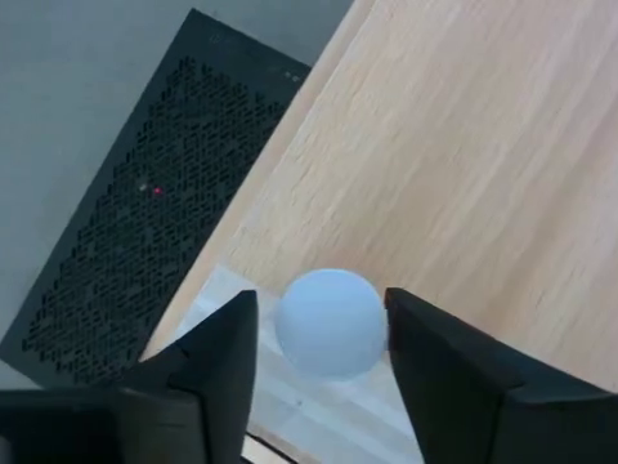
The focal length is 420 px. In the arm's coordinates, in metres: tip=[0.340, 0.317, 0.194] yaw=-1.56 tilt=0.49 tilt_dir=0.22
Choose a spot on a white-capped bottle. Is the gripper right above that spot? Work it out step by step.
White-capped bottle: pixel (331, 321)
Going straight down, the gripper lands at: (320, 308)
Gap right in the picture ≈ 0.003 m
Gap up in the picture ≈ -0.002 m
Picture right, in the arm's axes = (cos(yaw), sin(yaw)) = (cos(-1.56), sin(-1.56)) = (0.011, -1.000)
Picture up, in the arm's axes = (-sin(yaw), cos(yaw)) = (1.000, 0.011)
Move = gap right × picture right + gap up × picture up = 0.003 × (0.011, -1.000) + (-0.002) × (1.000, 0.011) = (-0.002, -0.003) m
Goal = tip + move = (0.340, 0.317) + (-0.002, -0.003) = (0.338, 0.314) m
Length of the move = √((-0.002)² + (-0.003)²) = 0.004 m
Lined up (within 0.02 m)? 0.004 < 0.02, so yes
